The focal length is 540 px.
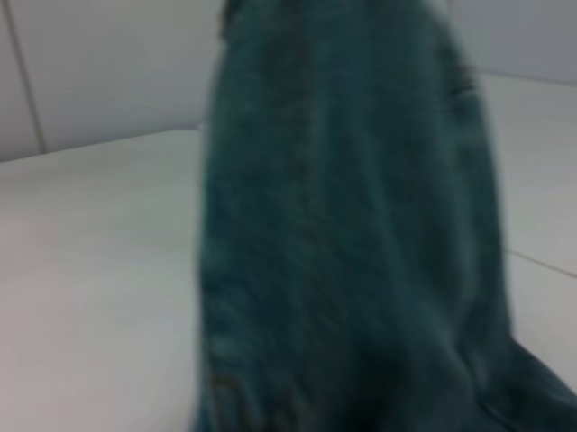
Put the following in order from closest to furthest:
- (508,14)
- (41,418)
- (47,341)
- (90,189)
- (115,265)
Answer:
(41,418), (47,341), (115,265), (90,189), (508,14)

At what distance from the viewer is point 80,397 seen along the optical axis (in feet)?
0.911

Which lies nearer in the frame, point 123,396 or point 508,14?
point 123,396

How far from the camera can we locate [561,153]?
616mm

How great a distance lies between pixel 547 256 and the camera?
15.65 inches

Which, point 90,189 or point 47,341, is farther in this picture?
point 90,189

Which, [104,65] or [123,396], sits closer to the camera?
[123,396]

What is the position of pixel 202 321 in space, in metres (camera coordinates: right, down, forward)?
(-0.056, 0.064, 0.333)

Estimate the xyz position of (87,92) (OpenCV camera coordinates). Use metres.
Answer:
(-0.252, -0.152, 0.668)

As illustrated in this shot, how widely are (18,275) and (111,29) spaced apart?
0.371m

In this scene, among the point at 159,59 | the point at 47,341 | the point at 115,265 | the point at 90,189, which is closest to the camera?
the point at 47,341

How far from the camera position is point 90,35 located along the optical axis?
2.116ft

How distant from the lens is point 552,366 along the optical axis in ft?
0.944

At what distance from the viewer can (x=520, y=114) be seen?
30.66 inches

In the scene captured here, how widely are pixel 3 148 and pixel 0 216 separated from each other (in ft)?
0.580

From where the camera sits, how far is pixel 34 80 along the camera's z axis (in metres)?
0.631

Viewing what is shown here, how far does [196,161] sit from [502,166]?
0.337m

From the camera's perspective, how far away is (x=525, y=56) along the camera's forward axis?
37.40 inches

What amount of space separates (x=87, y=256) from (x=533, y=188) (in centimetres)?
40.1

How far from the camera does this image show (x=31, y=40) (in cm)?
61.3

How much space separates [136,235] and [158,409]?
21.2cm

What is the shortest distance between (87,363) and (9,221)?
0.802 feet

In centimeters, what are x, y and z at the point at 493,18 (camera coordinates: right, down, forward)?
(34.8, -34.8, 96.4)
